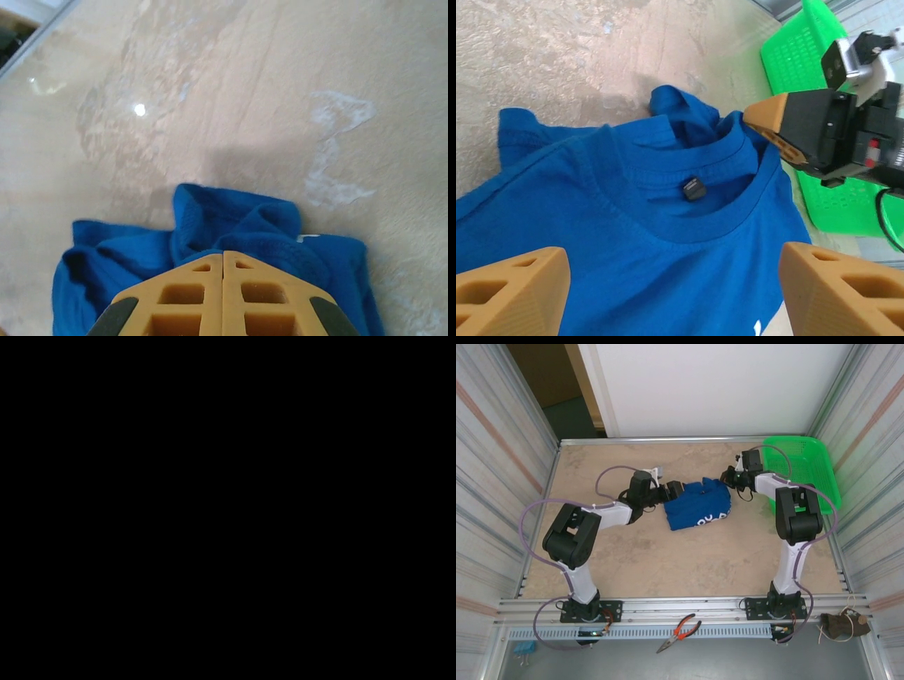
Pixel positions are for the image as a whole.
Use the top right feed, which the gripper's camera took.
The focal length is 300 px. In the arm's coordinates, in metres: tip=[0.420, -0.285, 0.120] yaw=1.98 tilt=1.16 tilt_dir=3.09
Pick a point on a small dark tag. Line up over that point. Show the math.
Small dark tag: pixel (693, 187)
Spot straight below the gripper: (533, 278)
Gap right in the image ~ 0.087 m
Gap up in the image ~ 0.065 m
Image right, in the arm's axes = (cos(yaw), sin(yaw)) = (cos(1.98), sin(1.98)) = (-0.398, 0.917)
Image up, in the arm's axes = (-sin(yaw), cos(yaw)) = (-0.917, -0.398)
Move = gap right * image right + gap up * image up = 0.087 * (-0.398, 0.917) + 0.065 * (-0.917, -0.398) = (-0.094, 0.054) m
New position = tip + move = (0.420, -0.285) + (-0.094, 0.054) = (0.326, -0.231) m
Length of the move = sqrt((-0.094)**2 + 0.054**2) = 0.108 m
Lined up to begin with (within 0.02 m)? 0.108 >= 0.02, so no
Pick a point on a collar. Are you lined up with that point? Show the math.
Collar: pixel (680, 231)
Spot straight below the gripper: (533, 278)
Gap right in the image ~ 0.071 m
Gap up in the image ~ 0.030 m
Image right, in the arm's axes = (cos(yaw), sin(yaw)) = (cos(1.98), sin(1.98)) = (-0.398, 0.917)
Image up, in the arm's axes = (-sin(yaw), cos(yaw)) = (-0.917, -0.398)
Move = gap right * image right + gap up * image up = 0.071 * (-0.398, 0.917) + 0.030 * (-0.917, -0.398) = (-0.056, 0.053) m
New position = tip + move = (0.420, -0.285) + (-0.056, 0.053) = (0.364, -0.232) m
Length of the move = sqrt((-0.056)**2 + 0.053**2) = 0.077 m
Lined up (within 0.02 m)? 0.077 >= 0.02, so no
